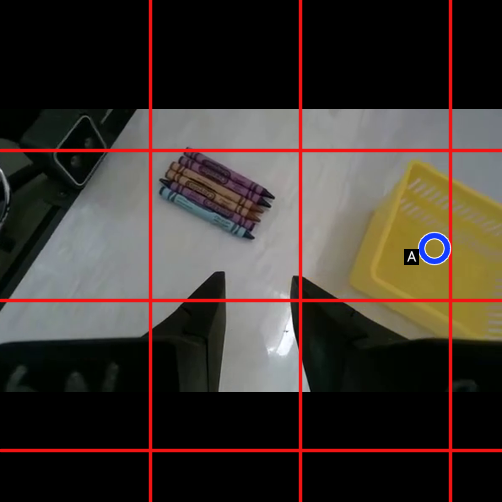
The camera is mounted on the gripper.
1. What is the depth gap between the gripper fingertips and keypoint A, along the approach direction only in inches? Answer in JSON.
{"result_in": 5.8}
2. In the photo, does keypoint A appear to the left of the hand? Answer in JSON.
{"result": false}
